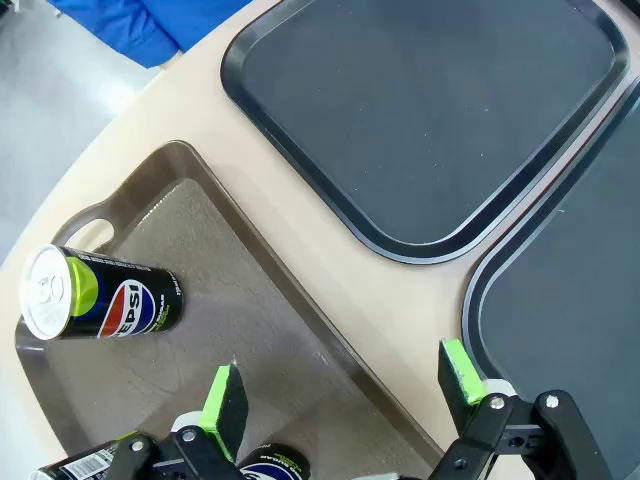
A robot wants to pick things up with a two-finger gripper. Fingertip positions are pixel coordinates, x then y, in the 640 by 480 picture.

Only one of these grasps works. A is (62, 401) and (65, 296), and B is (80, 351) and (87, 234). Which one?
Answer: B

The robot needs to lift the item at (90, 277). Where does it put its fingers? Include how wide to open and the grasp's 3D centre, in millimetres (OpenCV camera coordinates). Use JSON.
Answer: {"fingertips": [[81, 231], [82, 356]], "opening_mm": 73, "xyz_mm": [-140, 29, 178]}

